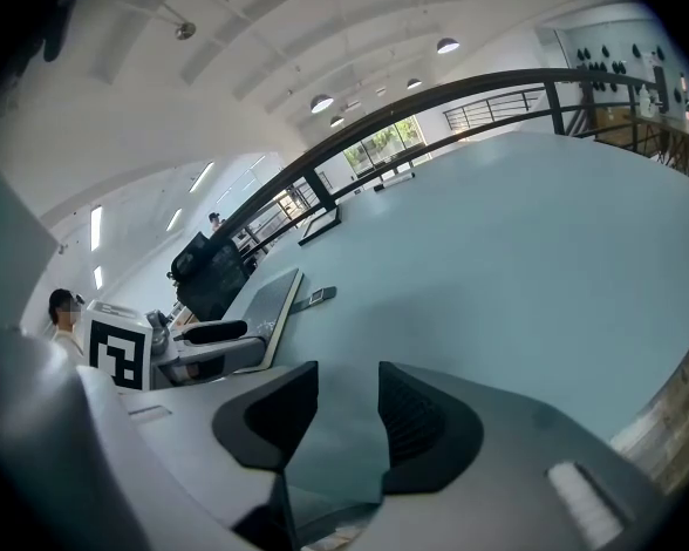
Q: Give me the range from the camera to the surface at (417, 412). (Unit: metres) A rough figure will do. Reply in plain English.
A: From where the picture was taken, the surface at (417, 412) is about 0.06 metres away.
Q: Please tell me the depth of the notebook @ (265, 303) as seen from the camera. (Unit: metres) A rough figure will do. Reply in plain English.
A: The range from the camera to the notebook @ (265, 303) is 0.32 metres.
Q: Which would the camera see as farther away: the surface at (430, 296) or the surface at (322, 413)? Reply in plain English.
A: In this photo, of the surface at (430, 296) and the surface at (322, 413), the more distant one is the surface at (430, 296).
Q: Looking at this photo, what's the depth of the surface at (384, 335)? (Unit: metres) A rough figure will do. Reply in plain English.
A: In this image, the depth of the surface at (384, 335) is roughly 0.15 metres.
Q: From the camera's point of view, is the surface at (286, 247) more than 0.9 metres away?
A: no
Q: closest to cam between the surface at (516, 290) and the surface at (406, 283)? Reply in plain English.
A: Depth-wise, of the surface at (516, 290) and the surface at (406, 283), the nearer is the surface at (516, 290).
